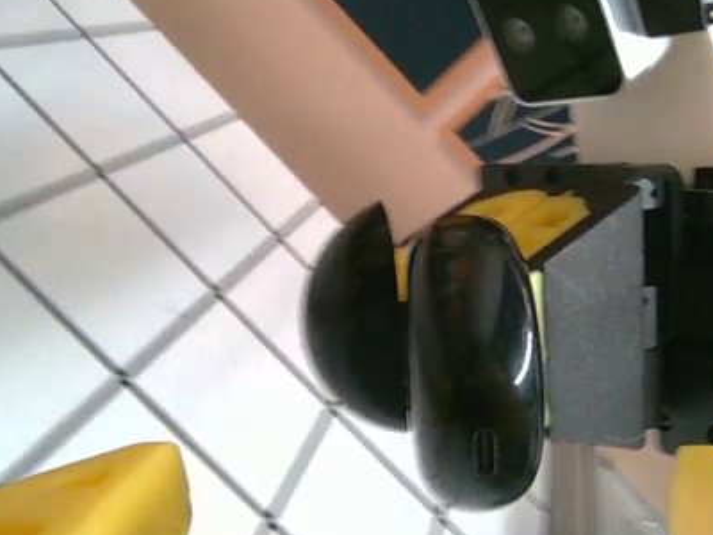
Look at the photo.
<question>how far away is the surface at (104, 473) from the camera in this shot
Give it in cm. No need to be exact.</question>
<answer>Close to 8 centimetres.</answer>
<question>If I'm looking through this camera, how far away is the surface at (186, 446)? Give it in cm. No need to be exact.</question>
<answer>35 centimetres, roughly.</answer>
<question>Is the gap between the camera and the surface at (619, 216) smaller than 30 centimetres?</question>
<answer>Yes</answer>
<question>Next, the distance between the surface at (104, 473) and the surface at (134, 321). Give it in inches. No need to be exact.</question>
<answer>That's roughly 12 inches.</answer>
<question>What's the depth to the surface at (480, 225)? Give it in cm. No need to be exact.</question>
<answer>That's 12 centimetres.</answer>
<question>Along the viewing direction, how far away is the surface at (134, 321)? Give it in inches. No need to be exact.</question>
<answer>About 15 inches.</answer>
